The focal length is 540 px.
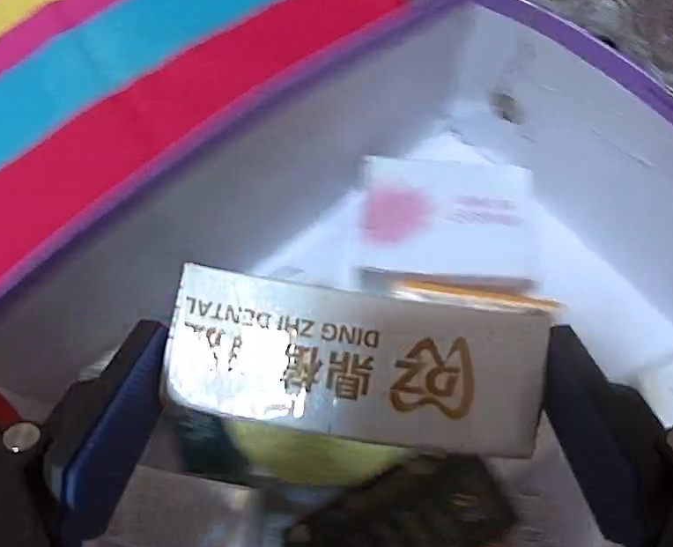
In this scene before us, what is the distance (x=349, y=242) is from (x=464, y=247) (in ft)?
0.236

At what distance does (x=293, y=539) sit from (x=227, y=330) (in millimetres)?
112

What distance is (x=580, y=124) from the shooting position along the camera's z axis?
24.7 centimetres

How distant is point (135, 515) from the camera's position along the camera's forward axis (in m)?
0.211

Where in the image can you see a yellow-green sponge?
(296, 443)

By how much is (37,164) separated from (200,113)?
0.078m

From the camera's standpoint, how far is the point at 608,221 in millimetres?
272

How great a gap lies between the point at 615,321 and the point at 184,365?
252 millimetres

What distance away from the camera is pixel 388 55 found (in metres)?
0.231

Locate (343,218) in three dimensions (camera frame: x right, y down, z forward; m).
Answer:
(0.004, -0.032, 0.312)

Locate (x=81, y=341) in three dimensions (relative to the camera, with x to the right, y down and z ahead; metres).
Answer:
(-0.118, 0.035, 0.232)

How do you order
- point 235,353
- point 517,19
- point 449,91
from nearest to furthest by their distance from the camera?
point 235,353 < point 517,19 < point 449,91

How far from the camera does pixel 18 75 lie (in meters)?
0.234

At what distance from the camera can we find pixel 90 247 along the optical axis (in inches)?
7.68

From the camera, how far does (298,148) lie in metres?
0.243

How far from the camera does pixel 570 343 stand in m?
0.105

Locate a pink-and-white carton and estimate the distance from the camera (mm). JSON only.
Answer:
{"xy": [446, 214], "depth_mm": 268}

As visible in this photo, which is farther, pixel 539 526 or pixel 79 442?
pixel 539 526

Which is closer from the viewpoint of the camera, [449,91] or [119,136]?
[119,136]
